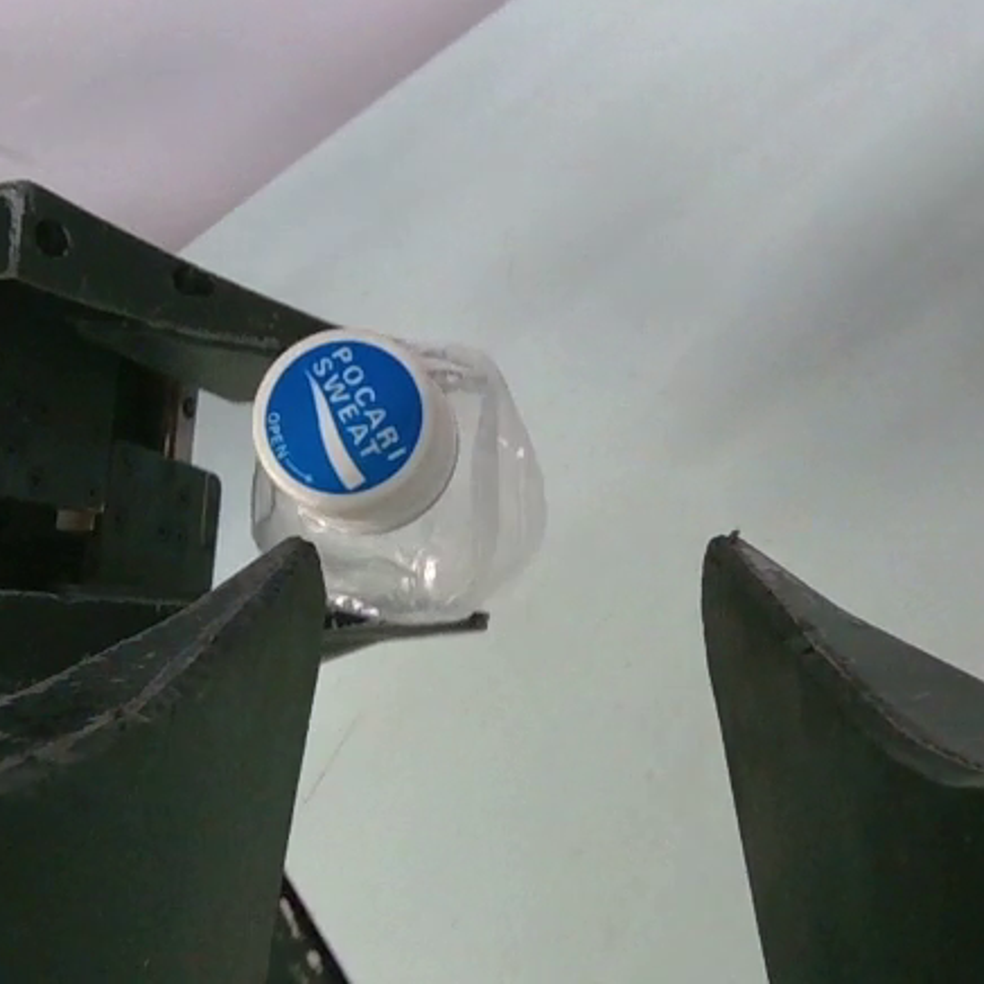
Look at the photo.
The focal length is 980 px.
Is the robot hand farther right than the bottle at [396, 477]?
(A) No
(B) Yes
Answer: B
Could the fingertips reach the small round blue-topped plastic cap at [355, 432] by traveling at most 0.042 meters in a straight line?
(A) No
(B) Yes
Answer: B
